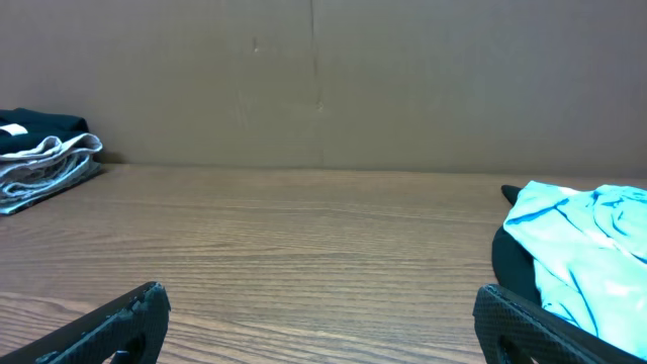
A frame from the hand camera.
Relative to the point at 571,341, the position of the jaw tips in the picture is higher.
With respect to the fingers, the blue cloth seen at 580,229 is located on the right.
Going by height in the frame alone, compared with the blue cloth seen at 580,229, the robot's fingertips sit lower.
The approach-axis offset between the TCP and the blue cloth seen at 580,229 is 26.8 cm.
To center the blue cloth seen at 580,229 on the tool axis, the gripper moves 31.7 cm to the right and 14.8 cm down.
